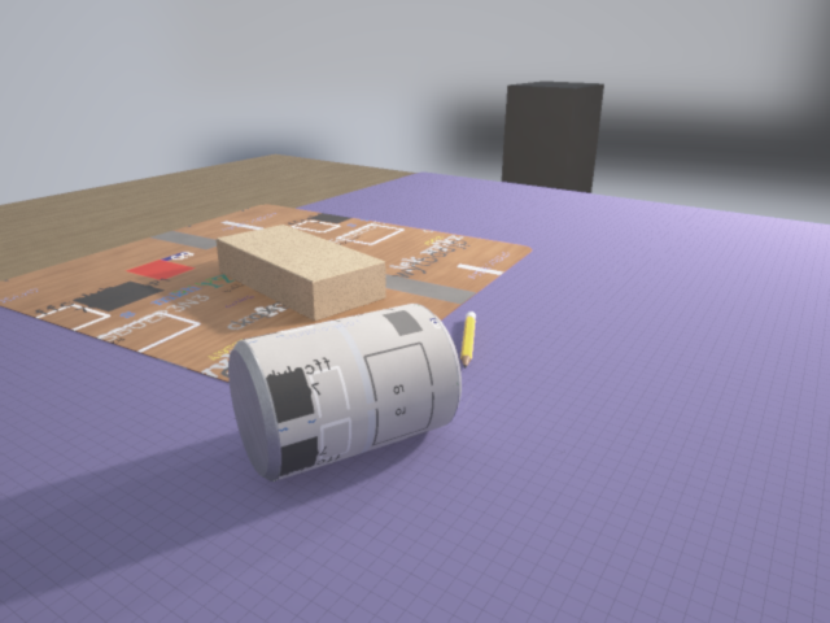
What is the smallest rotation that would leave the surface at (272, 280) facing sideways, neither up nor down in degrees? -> 0°
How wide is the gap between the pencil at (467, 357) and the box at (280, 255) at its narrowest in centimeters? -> 8 centimeters
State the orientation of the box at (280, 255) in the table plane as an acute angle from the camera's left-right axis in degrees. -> 47°
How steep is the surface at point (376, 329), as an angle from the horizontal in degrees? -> 15°
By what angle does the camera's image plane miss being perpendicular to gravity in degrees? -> 67°
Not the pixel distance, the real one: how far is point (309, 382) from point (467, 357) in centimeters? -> 17 centimeters
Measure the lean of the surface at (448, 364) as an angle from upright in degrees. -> 28°
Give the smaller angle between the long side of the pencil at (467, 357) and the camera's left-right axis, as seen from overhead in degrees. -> 83°
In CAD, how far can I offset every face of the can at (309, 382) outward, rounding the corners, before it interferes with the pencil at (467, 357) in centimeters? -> 5 centimeters
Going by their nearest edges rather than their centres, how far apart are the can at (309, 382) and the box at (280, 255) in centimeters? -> 13 centimeters
